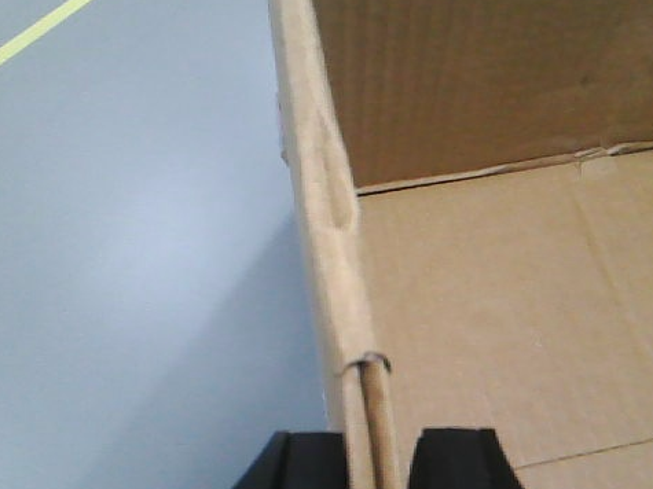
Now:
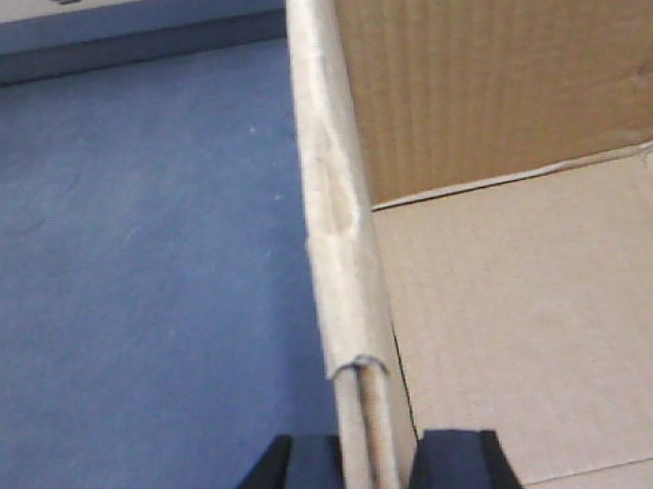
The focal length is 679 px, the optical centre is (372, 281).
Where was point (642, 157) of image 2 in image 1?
[577, 165]
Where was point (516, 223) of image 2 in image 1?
[461, 226]
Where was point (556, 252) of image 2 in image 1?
[499, 257]
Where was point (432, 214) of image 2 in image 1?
[378, 213]
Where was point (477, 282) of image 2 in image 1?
[423, 283]
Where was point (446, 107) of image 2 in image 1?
[402, 107]
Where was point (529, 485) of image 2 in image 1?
hidden
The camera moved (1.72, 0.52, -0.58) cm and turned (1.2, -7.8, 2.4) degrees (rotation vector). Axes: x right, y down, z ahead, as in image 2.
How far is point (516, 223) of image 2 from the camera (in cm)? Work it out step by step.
In image 1: (461, 226)
Lens distortion: small
With the camera's turn undone = (461, 226) rotated by (-1.2, 7.8, -2.4) degrees = (555, 233)
Shift in x = 555 - 516 = 39 px
Pixels from centre = 555 - 372 = 183 px
Depth = (focal length * move right - pixels from centre * move ahead) / shift = (679 * 1.72 - 183 * (-0.58)) / 39 = (1167.88 - (-106.14)) / 39 = 1274.02 / 39 = 32.7 cm
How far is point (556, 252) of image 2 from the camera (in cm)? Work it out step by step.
In image 1: (499, 257)
Lens distortion: small
With the camera's turn undone = (499, 257) rotated by (-1.2, 7.8, -2.4) degrees = (597, 263)
Shift in x = 597 - 556 = 41 px
Pixels from centre = 597 - 372 = 225 px
Depth = (focal length * move right - pixels from centre * move ahead) / shift = (679 * 1.72 - 225 * (-0.58)) / 41 = (1167.88 - (-130.5)) / 41 = 1298.38 / 41 = 31.7 cm
